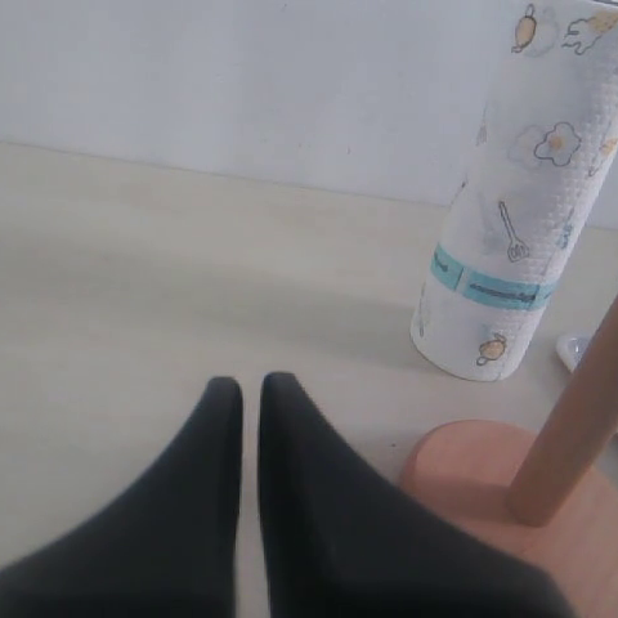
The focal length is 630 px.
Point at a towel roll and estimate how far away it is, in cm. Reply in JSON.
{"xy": [525, 205], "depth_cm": 38.1}
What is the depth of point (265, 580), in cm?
29.8
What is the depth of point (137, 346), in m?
0.421
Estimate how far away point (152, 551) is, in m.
0.061
